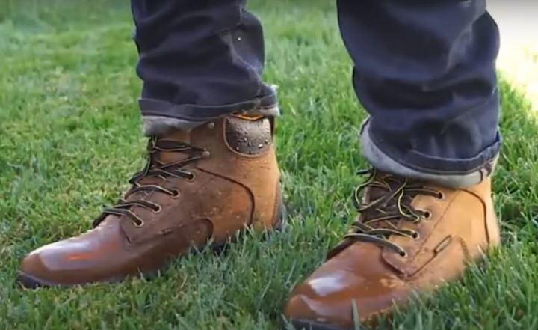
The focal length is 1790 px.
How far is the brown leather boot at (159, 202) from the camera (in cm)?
200.1
